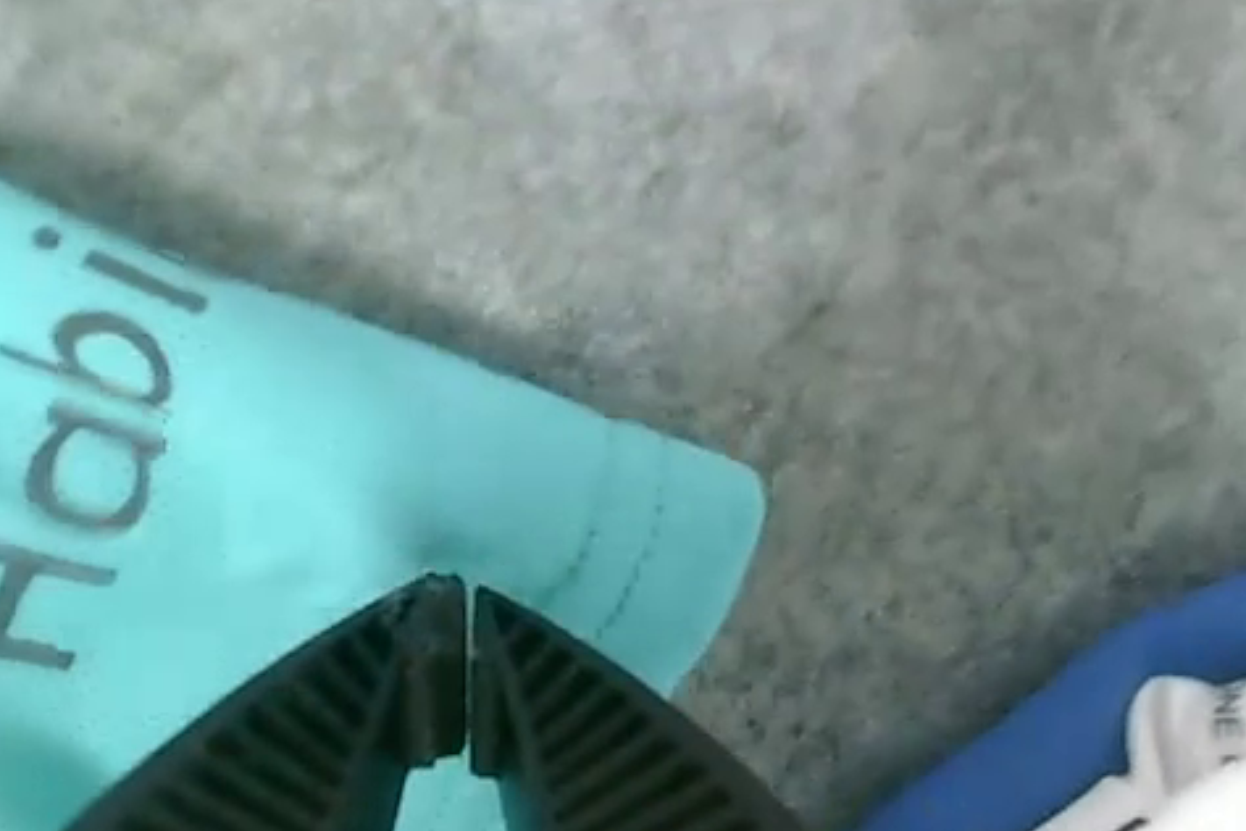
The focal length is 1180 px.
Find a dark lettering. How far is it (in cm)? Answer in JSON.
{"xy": [143, 445], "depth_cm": 12.7}
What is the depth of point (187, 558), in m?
0.130
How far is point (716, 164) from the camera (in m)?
0.144
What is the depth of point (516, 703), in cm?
11.0
